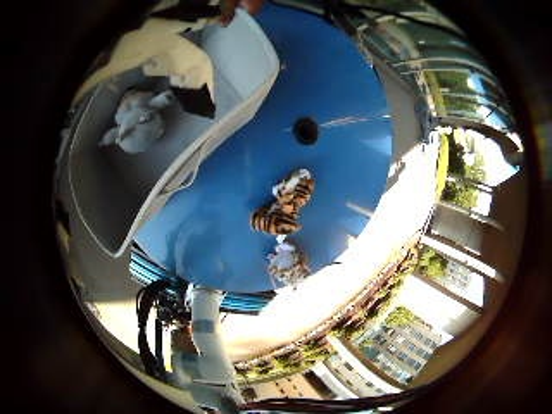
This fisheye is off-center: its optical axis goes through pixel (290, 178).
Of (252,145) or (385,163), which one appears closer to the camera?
(252,145)

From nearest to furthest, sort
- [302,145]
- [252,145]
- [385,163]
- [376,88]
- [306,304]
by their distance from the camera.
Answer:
[252,145] < [302,145] < [376,88] < [385,163] < [306,304]

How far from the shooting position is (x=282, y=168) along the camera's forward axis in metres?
0.314

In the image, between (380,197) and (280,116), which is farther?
(380,197)

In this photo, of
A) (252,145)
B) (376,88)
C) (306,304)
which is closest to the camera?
(252,145)

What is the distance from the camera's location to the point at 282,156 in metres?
0.307

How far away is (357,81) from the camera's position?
35.2 cm

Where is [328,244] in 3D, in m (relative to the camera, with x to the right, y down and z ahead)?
(0.153, 0.204, 0.469)

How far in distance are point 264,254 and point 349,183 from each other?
36.1 cm

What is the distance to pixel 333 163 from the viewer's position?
1.256ft

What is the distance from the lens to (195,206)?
0.246m

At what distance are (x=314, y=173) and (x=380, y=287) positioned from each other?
5.984 meters

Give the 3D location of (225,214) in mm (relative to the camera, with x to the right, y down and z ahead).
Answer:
(-146, 55, 280)

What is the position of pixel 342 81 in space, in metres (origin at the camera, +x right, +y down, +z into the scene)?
(0.176, -0.356, 0.327)

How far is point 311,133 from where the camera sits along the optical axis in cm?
32.2

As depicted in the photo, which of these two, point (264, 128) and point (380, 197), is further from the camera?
point (380, 197)

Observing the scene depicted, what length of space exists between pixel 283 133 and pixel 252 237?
0.270 metres

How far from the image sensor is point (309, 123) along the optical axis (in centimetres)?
31.2

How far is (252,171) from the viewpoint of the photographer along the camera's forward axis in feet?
0.937

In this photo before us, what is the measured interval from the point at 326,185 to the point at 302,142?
0.153 meters

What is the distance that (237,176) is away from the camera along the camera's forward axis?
0.896 feet

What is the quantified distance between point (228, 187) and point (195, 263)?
228 mm

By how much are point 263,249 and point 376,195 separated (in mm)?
553
